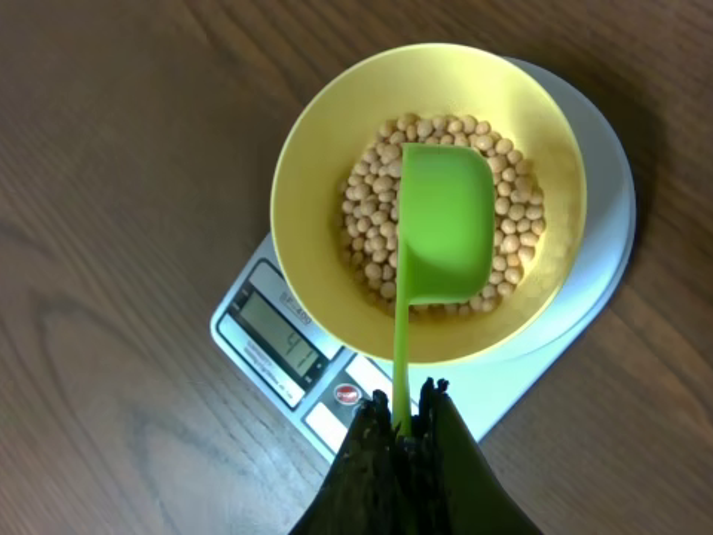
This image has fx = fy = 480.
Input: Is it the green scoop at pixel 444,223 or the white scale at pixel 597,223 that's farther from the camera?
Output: white scale
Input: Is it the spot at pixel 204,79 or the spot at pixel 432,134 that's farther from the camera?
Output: spot at pixel 204,79
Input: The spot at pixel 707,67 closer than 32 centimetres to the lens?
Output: Yep.
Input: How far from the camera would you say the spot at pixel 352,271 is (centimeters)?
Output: 22.0
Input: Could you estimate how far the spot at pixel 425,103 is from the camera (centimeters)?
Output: 20.7
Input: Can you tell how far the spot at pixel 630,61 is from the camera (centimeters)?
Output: 22.6
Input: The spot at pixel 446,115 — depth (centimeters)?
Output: 21.2
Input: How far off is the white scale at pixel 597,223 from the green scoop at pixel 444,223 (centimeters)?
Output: 11.2
